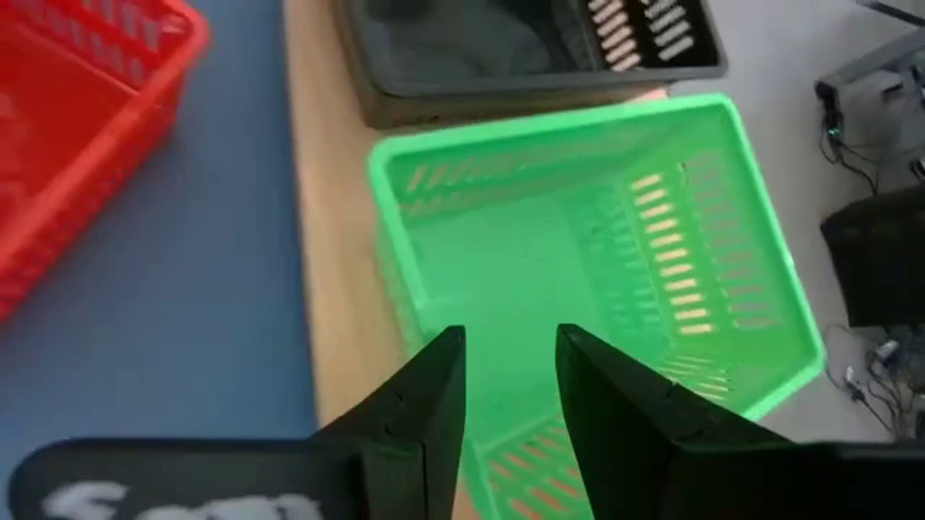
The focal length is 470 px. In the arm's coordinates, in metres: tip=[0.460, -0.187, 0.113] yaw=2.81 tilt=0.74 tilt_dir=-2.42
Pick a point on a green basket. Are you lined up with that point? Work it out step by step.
Green basket: pixel (583, 217)
Spot straight below the gripper: (378, 369)
Gap right in the picture ≈ 0.083 m
Gap up in the picture ≈ 0.071 m
Picture right, in the arm's axes = (cos(yaw), sin(yaw)) = (cos(2.81), sin(2.81)) = (-0.946, 0.326)
Picture up, in the arm's axes = (-sin(yaw), cos(yaw)) = (-0.326, -0.946)
Move = gap right · picture right + gap up · picture up = 0.083 · (-0.946, 0.326) + 0.071 · (-0.326, -0.946) = (-0.102, -0.040) m
Target = tip + move = (0.460, -0.187) + (-0.102, -0.040) = (0.358, -0.227) m
Distance to move = √((-0.102)² + (-0.040)²) = 0.110 m
Lined up (within 0.02 m)? 0.110 ≥ 0.02, so no
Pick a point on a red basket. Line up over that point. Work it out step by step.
Red basket: pixel (97, 55)
Spot straight below the gripper: (378, 369)
Gap right in the picture ≈ -0.121 m
Gap up in the picture ≈ 0.113 m
Picture right, in the arm's axes = (cos(yaw), sin(yaw)) = (cos(2.81), sin(2.81)) = (-0.946, 0.326)
Picture up, in the arm's axes = (-sin(yaw), cos(yaw)) = (-0.326, -0.946)
Move = gap right · picture right + gap up · picture up = -0.121 · (-0.946, 0.326) + 0.113 · (-0.326, -0.946) = (0.078, -0.146) m
Target = tip + move = (0.460, -0.187) + (0.078, -0.146) = (0.538, -0.333) m
Distance to move = √(0.078² + (-0.146)²) = 0.166 m
Already lined up (within 0.02 m)? 0.166 ≥ 0.02, so no
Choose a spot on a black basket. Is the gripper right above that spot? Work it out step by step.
Black basket: pixel (457, 59)
Spot straight below the gripper: (378, 369)
Gap right in the picture ≈ 0.016 m
Gap up in the picture ≈ 0.135 m
Picture right, in the arm's axes = (cos(yaw), sin(yaw)) = (cos(2.81), sin(2.81)) = (-0.946, 0.326)
Picture up, in the arm's axes = (-sin(yaw), cos(yaw)) = (-0.326, -0.946)
Move = gap right · picture right + gap up · picture up = 0.016 · (-0.946, 0.326) + 0.135 · (-0.326, -0.946) = (-0.059, -0.122) m
Target = tip + move = (0.460, -0.187) + (-0.059, -0.122) = (0.401, -0.309) m
Distance to move = √((-0.059)² + (-0.122)²) = 0.136 m
Lined up (within 0.02 m)? 0.136 ≥ 0.02, so no
